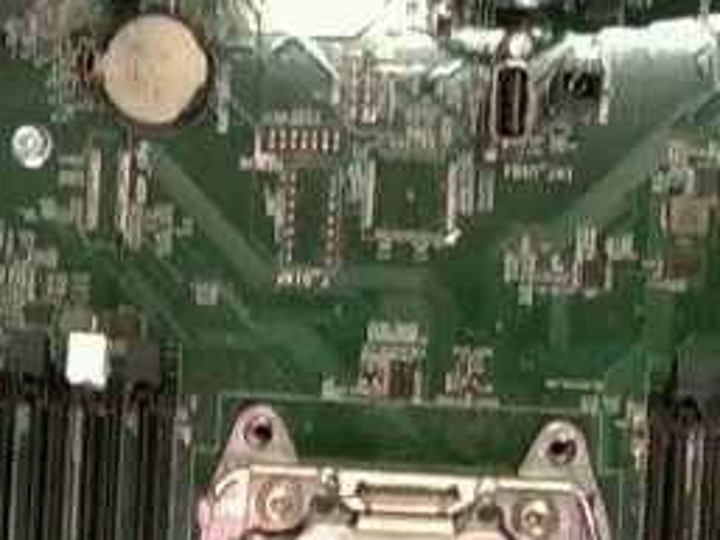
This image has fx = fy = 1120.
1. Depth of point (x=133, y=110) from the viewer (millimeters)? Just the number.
206
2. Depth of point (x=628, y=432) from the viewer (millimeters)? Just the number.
206
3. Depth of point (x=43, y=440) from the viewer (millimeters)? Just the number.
202
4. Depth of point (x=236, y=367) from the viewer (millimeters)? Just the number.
207
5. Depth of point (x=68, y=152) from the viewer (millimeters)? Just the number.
211
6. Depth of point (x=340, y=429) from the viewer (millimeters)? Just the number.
206
